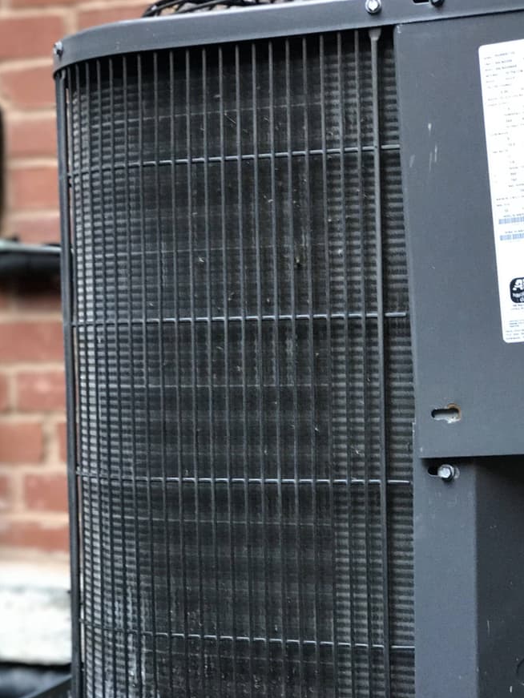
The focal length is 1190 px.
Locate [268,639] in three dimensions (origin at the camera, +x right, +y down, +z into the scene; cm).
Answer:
(1, 27, 111)

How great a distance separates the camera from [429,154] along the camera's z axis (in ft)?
3.35

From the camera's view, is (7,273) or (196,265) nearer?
(196,265)

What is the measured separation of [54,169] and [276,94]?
1008mm

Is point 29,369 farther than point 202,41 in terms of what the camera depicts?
Yes

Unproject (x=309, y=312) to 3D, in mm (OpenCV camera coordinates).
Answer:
(43, -32, 1076)

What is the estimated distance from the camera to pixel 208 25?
42.8 inches

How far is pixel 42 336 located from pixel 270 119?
1.04 metres

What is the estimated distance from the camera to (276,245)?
3.56ft

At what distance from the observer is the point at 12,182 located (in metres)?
2.07

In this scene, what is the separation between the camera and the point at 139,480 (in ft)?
3.77

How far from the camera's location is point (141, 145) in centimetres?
113

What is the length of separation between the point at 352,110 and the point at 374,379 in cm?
24

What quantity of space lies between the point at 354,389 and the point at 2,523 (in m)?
1.18

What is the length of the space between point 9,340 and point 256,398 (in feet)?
3.46

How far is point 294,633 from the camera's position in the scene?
3.60ft

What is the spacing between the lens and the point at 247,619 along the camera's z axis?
1112mm

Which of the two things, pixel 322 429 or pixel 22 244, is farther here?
pixel 22 244

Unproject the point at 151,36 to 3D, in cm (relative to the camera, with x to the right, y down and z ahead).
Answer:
(-10, -29, 111)

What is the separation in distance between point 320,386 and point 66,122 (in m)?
0.39

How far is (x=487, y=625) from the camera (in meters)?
1.03
